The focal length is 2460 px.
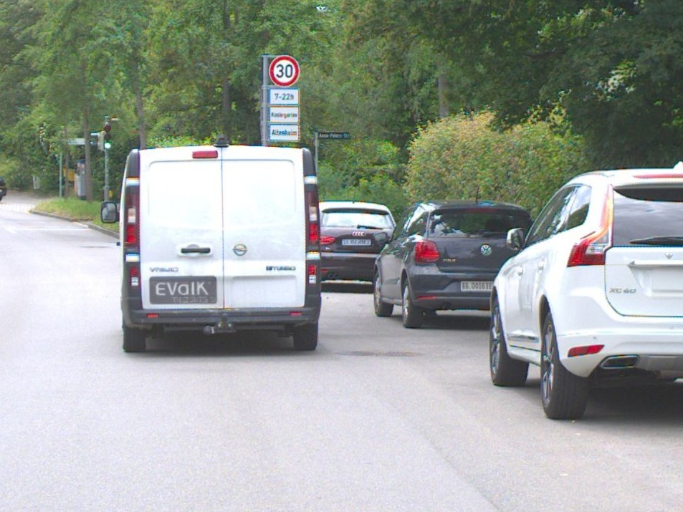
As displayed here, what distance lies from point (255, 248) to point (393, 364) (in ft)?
5.71

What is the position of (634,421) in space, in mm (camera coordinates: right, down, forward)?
(1940, 1089, 16298)

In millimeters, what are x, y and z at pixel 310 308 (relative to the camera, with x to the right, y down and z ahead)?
(-276, 469, 21996)

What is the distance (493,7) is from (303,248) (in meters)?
8.15

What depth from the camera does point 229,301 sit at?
71.7 ft

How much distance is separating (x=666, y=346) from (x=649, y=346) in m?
0.11

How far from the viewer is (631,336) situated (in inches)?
616

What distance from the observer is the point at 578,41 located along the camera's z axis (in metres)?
33.1

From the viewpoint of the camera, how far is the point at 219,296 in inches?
862

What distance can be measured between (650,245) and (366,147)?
206ft

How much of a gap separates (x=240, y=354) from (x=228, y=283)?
3.48ft

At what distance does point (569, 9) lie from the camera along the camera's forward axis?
33165 millimetres

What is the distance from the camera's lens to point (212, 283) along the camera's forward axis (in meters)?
21.9

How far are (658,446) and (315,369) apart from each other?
6429 millimetres

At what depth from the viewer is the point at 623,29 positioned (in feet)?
92.4

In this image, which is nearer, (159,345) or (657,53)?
(159,345)

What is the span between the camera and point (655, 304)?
15686 millimetres

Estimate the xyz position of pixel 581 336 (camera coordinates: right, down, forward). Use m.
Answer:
(1.55, 0.51, 15.87)

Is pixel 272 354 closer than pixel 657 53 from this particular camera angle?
Yes

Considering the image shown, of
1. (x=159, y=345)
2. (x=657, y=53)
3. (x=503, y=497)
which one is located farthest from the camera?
(x=657, y=53)

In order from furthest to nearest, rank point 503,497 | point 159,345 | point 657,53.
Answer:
1. point 657,53
2. point 159,345
3. point 503,497

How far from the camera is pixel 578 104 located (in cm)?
3284

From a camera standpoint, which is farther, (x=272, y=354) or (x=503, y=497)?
(x=272, y=354)
